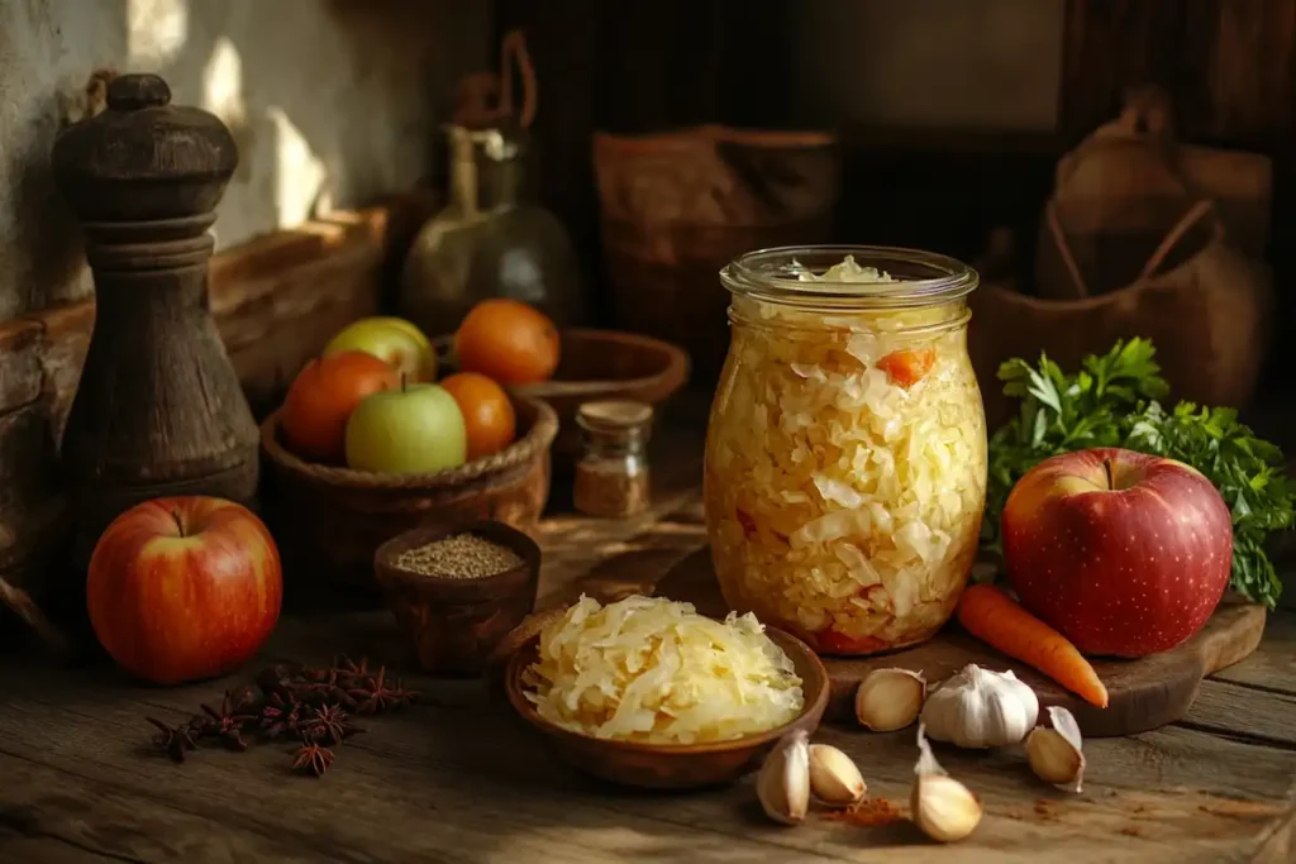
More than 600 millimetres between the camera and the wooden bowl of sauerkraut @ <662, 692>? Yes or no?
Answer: Yes
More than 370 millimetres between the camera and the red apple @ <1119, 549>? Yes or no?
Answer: Yes
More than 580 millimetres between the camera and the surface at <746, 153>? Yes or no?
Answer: Yes
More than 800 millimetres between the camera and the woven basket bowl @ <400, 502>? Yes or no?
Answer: Yes
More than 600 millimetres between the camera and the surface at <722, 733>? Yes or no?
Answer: Yes
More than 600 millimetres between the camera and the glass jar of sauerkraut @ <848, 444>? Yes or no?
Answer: Yes
